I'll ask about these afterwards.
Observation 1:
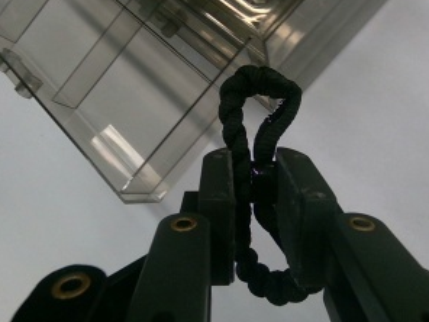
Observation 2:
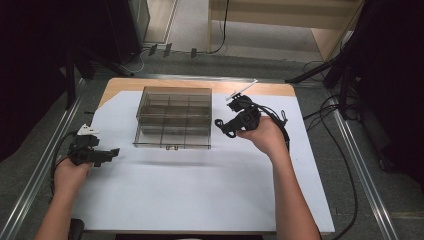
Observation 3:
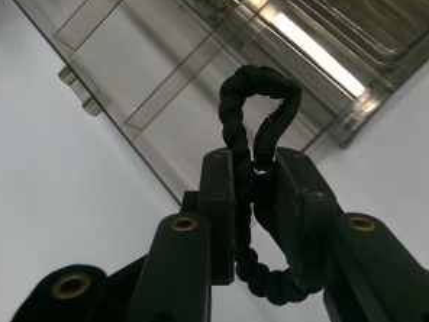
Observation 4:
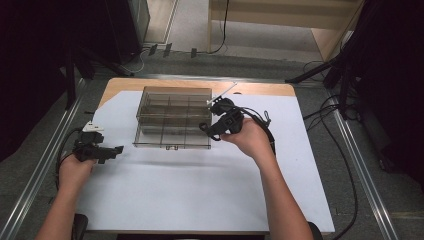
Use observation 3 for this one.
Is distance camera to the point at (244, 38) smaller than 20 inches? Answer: Yes.
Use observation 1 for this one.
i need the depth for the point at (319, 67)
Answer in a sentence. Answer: From the lens, the point at (319, 67) is about 8.1 inches away.
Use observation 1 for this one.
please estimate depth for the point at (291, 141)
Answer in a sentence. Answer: The range from the camera to the point at (291, 141) is 8.5 inches.
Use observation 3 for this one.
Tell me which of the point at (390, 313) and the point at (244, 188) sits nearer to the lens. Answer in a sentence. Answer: Of the point at (390, 313) and the point at (244, 188), the shallower in depth is the point at (390, 313).
